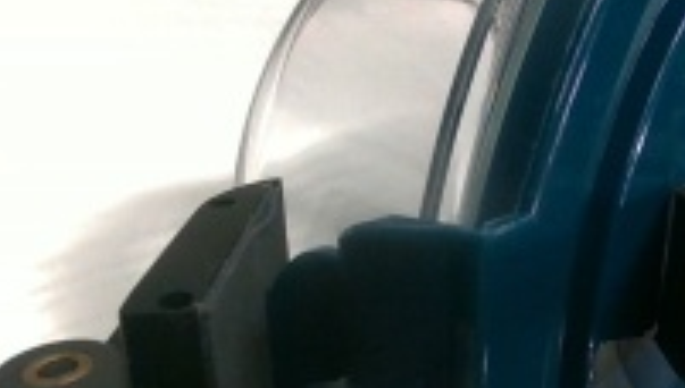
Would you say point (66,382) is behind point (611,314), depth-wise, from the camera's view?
No.
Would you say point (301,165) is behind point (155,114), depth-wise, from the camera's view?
No.
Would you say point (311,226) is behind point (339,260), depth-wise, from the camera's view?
Yes.
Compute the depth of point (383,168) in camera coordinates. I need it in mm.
112 millimetres.
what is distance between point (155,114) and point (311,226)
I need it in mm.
297 millimetres.
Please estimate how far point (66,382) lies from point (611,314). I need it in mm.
67 millimetres.
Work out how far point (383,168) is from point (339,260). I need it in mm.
22 millimetres.
